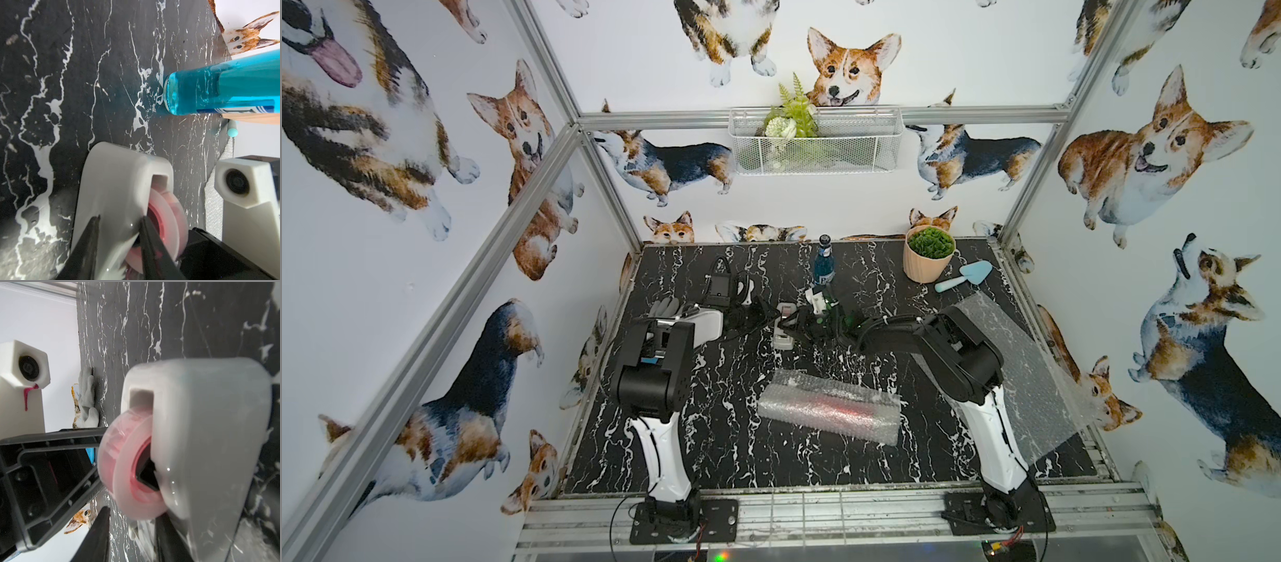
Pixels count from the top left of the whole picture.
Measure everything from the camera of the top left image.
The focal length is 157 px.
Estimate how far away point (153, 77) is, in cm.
18.0
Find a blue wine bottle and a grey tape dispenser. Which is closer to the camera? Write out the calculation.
Blue wine bottle: pixel (253, 82), depth ≈ 13.7 cm
Grey tape dispenser: pixel (120, 179), depth ≈ 9.0 cm
Compare the depths: 9.0 < 13.7
Answer: grey tape dispenser
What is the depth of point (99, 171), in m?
0.103
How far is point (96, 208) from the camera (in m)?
0.099
